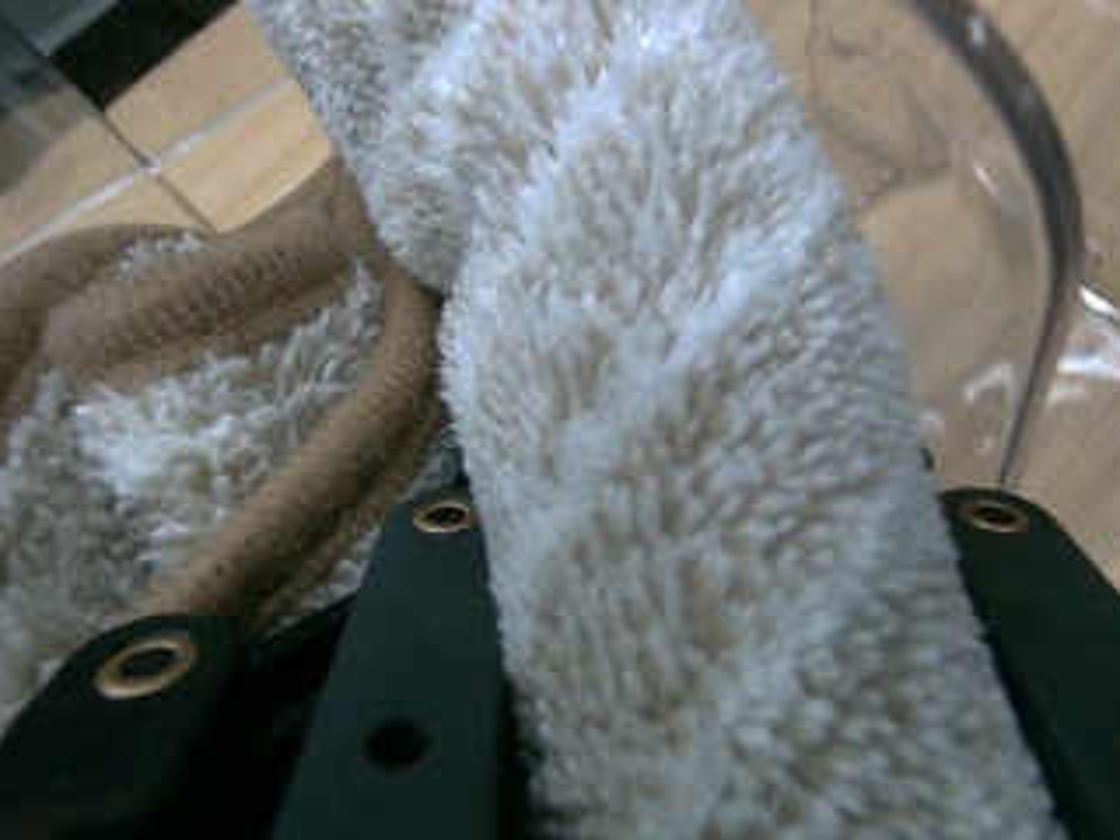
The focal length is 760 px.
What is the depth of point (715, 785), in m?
0.055
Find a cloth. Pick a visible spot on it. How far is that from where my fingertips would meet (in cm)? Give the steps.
Where the fingertips would meet: at (692, 463), depth ≈ 11.2 cm
Cloth: at (761, 694), depth ≈ 5.7 cm
Forward = object depth − fingertip depth = 5.7 − 11.2 = -5.5 cm
Right of the fingertips ≈ 0.0 cm
Down from the fingertips ≈ 1.4 cm
Distance = √(forward² + right² + down²) = √((-5.5)² + 0.0² + 1.4²) = 5.7 cm
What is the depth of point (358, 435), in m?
0.101
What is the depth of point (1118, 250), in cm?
17.3
